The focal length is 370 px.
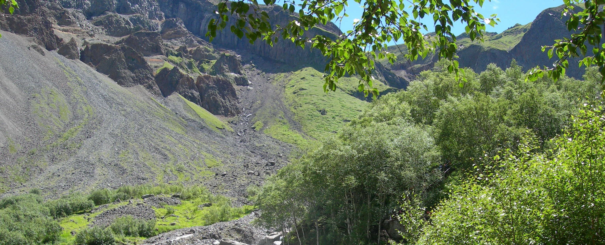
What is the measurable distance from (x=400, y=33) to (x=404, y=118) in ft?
129

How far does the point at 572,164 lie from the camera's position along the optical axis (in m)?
13.3

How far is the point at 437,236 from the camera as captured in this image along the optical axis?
17219 mm

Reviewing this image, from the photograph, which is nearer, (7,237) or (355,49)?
(355,49)

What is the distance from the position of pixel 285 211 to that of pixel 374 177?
13.7 m

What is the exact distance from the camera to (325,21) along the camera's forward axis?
6.74 meters

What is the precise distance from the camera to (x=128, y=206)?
67562mm

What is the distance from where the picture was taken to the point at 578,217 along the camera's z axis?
1258 cm

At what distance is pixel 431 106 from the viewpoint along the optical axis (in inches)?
1938

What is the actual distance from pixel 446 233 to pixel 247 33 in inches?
560

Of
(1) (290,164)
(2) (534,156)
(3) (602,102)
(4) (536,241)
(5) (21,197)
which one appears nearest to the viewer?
(4) (536,241)

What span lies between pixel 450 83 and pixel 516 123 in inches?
597

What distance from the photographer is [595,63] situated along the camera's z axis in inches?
258

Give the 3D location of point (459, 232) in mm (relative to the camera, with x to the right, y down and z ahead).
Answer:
(6708, 4699, 15711)

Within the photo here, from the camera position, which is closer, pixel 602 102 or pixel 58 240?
pixel 602 102

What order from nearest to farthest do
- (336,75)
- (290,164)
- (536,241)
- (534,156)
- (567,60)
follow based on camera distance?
(567,60) < (336,75) < (536,241) < (534,156) < (290,164)

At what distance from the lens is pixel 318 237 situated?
39500 mm

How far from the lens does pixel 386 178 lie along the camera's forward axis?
2934cm

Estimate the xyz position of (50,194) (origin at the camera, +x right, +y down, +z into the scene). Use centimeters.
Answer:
(-5313, 1510, 7769)

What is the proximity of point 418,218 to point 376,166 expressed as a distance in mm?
10730

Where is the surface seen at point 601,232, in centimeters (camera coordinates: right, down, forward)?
(983, 362, 1212)

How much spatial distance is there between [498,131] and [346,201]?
14575 mm

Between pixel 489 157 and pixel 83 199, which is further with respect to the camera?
pixel 83 199
